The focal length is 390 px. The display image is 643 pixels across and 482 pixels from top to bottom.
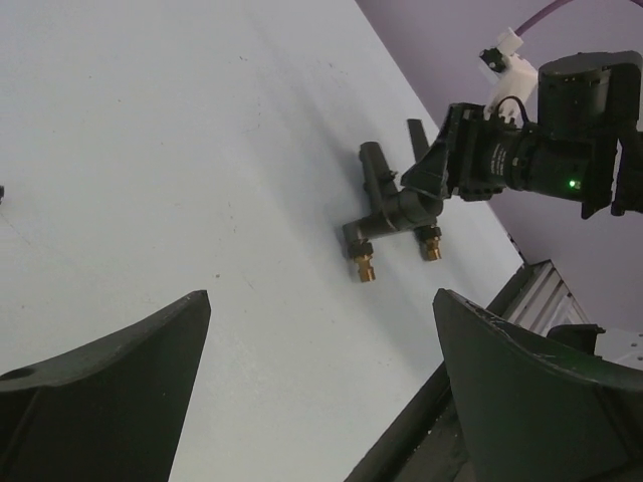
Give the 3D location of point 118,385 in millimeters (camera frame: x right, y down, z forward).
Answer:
(-45, 31, 85)

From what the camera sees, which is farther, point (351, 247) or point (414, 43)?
point (414, 43)

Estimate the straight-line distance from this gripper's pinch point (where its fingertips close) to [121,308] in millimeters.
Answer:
272

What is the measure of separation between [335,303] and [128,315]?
22.5 centimetres

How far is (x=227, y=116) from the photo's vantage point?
0.489 metres

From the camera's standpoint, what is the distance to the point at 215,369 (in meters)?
0.373

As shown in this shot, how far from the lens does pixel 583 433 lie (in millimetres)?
63

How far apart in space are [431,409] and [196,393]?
29.6 cm

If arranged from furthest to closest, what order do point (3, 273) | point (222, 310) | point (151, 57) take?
point (151, 57) → point (222, 310) → point (3, 273)

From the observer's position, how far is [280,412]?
1.284ft

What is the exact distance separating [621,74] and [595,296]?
0.580m

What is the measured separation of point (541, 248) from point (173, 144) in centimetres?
69.9

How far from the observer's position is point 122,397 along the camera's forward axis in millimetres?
87

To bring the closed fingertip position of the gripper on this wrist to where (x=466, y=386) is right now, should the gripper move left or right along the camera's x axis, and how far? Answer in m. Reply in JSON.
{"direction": "right", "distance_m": 0.043}

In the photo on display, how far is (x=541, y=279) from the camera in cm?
73.4

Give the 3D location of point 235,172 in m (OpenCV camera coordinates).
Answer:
(-0.106, -0.085, 0.465)

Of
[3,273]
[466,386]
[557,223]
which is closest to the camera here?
[466,386]

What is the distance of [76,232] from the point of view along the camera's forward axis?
1.157ft

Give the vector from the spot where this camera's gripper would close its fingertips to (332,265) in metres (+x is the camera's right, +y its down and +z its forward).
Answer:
(0.011, 0.009, 0.341)

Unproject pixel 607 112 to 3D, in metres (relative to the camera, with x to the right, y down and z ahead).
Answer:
(0.228, -0.106, 0.314)

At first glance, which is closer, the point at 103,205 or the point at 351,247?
the point at 103,205

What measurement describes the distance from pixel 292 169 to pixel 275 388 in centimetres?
27.0

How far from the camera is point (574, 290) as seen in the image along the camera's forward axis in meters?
0.767

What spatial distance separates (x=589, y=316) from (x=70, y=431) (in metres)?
0.906

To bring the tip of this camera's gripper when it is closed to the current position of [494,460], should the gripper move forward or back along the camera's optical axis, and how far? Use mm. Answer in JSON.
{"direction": "back", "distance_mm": 54}

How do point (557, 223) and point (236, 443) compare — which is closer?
point (236, 443)

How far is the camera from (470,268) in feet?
2.099
